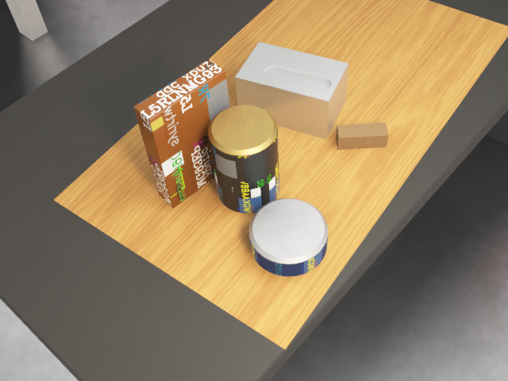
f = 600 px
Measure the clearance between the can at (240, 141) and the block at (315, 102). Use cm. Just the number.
7.5
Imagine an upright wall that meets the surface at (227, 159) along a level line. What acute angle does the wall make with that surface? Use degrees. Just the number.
0
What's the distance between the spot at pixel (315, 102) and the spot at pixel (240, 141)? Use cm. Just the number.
14.6
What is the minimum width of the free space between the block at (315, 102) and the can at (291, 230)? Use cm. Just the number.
12.4
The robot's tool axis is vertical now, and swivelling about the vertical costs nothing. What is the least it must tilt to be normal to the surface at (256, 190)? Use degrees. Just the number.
90
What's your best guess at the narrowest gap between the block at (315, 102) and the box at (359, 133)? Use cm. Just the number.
1.0
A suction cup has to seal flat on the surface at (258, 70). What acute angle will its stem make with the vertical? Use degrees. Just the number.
0
